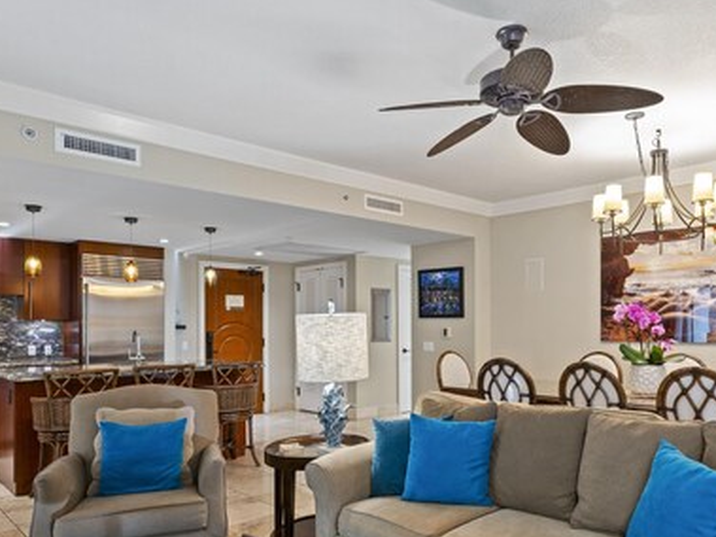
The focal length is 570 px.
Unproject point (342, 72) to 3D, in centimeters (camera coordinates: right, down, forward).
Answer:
(-7, -102, 317)

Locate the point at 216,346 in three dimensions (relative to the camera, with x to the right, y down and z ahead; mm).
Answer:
(-1993, 1142, 8290)

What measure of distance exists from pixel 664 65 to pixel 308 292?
260 inches

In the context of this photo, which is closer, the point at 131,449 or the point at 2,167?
the point at 131,449

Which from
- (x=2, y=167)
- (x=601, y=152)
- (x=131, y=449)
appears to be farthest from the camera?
(x=601, y=152)

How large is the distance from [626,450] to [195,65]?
2.78m

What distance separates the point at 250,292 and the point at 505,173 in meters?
4.88

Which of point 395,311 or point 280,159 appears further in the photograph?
point 395,311

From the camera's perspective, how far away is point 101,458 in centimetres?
293

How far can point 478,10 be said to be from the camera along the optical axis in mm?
2569

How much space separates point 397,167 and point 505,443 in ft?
9.52

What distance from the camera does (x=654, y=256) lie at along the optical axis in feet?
16.1

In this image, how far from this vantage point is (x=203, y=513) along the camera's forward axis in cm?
272

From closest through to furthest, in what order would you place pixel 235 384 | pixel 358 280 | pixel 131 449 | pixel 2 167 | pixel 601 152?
1. pixel 131 449
2. pixel 2 167
3. pixel 601 152
4. pixel 235 384
5. pixel 358 280

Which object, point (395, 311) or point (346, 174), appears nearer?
point (346, 174)

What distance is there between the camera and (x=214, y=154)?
14.0ft

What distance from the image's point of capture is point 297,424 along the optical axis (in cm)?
743

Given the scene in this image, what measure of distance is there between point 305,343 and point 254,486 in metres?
2.11

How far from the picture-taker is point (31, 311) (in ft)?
23.2

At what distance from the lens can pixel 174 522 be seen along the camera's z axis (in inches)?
105

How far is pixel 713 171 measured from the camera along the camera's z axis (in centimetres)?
466

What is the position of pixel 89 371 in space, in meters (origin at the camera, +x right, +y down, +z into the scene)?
(-2.08, 0.82, 4.62)

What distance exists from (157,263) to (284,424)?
269cm
